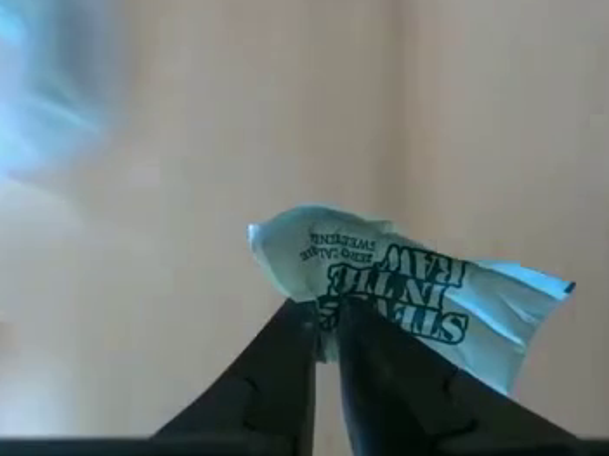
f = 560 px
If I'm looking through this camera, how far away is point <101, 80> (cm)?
Around 18 centimeters.
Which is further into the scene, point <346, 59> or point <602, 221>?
The farther one is point <346, 59>.
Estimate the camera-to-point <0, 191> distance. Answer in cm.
That's 20 centimeters.
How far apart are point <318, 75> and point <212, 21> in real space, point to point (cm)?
About 4 centimeters, straight-line.
